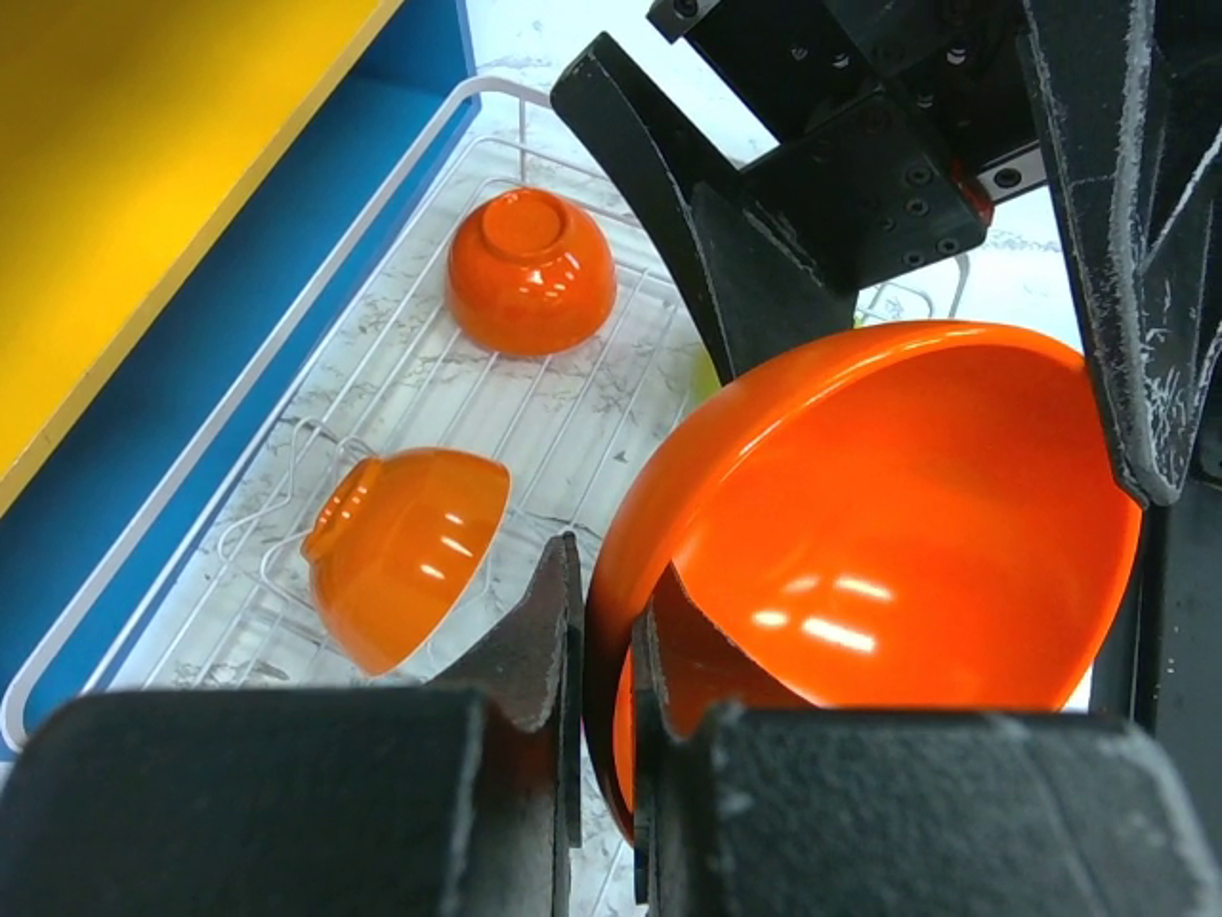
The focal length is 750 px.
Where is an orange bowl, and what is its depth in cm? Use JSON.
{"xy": [531, 266], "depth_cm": 43.0}
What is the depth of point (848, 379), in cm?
10.4
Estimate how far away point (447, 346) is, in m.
0.476
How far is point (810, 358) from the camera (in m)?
0.112
